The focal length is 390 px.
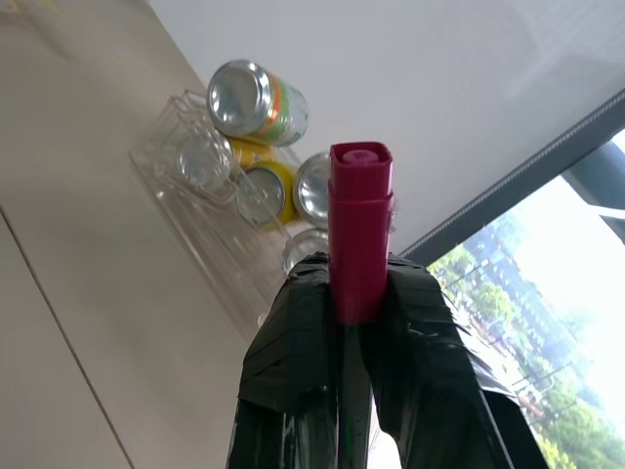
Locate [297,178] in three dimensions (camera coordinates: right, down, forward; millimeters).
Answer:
(-8, -44, 305)

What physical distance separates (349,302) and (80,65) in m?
0.42

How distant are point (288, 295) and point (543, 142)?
0.73 meters

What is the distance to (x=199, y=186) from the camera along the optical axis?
32.4 centimetres

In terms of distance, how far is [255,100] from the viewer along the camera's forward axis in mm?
301

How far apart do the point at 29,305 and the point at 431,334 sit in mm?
210

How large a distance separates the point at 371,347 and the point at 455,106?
2.151ft

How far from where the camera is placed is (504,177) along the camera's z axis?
2.239 feet

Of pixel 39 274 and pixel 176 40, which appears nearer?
pixel 39 274

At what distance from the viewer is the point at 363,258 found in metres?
0.07

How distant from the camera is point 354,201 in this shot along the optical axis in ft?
0.21

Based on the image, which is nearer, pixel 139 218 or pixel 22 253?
pixel 22 253

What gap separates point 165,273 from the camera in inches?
11.23

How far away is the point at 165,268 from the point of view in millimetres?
289

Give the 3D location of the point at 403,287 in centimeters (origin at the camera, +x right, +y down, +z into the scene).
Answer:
(1.8, 1.0, 7.2)

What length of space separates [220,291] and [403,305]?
268 mm

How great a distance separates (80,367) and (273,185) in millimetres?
181

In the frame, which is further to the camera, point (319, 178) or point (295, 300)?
point (319, 178)

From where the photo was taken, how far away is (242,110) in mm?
305

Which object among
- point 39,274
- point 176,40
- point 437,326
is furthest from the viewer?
point 176,40

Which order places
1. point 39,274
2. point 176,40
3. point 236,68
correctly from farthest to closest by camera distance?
point 176,40 → point 236,68 → point 39,274

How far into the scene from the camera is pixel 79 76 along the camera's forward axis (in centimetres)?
36.1

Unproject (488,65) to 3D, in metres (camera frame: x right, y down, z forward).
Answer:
(0.295, -0.274, 0.623)
